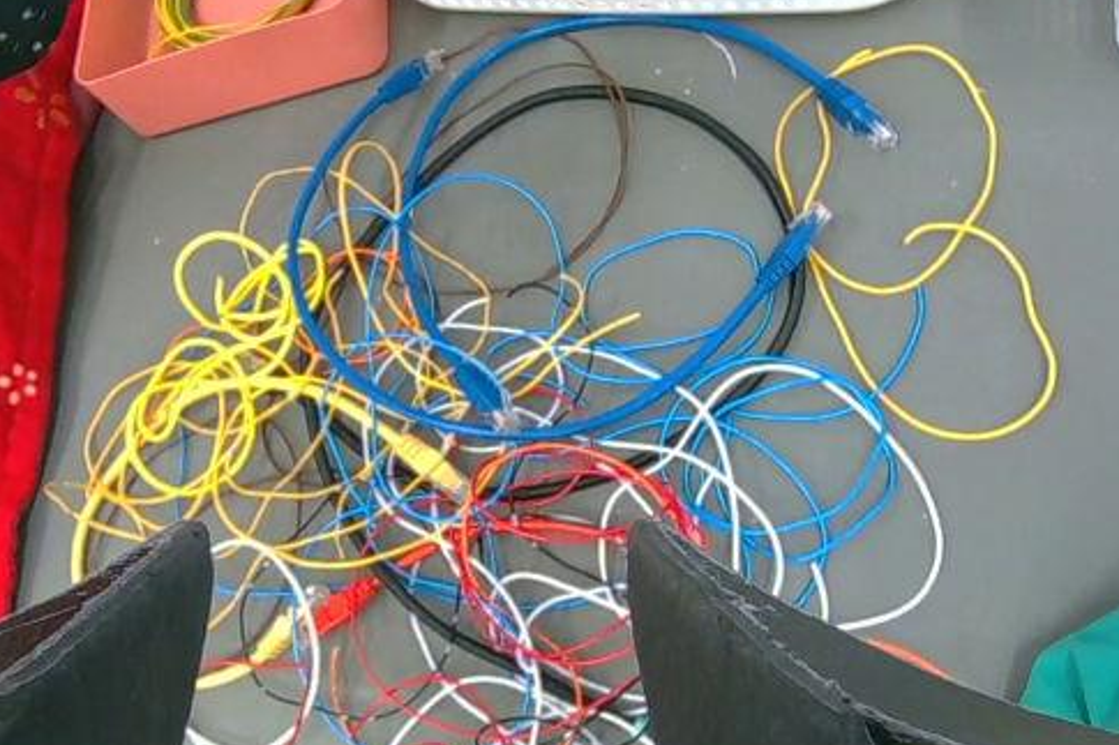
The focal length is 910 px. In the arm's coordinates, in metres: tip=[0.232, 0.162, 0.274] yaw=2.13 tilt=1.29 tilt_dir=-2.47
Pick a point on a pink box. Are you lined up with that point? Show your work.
Pink box: pixel (335, 42)
Spot straight below the gripper: (642, 695)
Gap right in the image ≈ -0.135 m
Gap up in the image ≈ 0.351 m
Image right, in the arm's axes = (cos(yaw), sin(yaw)) = (cos(2.13), sin(2.13)) = (-0.531, 0.848)
Image up, in the arm's axes = (-sin(yaw), cos(yaw)) = (-0.848, -0.531)
Move = gap right × image right + gap up × image up = -0.135 × (-0.531, 0.848) + 0.351 × (-0.848, -0.531) = (-0.226, -0.301) m
New position = tip + move = (0.232, 0.162) + (-0.226, -0.301) = (0.006, -0.139) m
Length of the move = √((-0.226)² + (-0.301)²) = 0.376 m
Lined up (within 0.02 m)? 0.376 ≥ 0.02, so no
